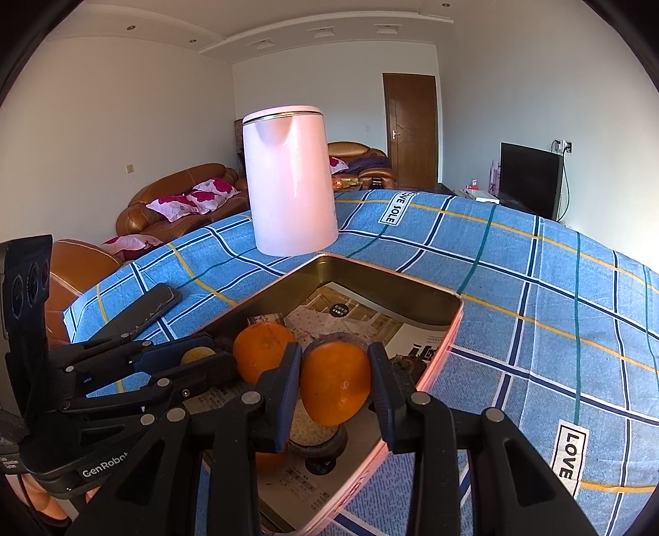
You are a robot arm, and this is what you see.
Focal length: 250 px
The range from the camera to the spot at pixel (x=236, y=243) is 41cm.
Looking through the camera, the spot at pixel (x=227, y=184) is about 274cm away.
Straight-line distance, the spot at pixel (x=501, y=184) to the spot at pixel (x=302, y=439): 222cm.
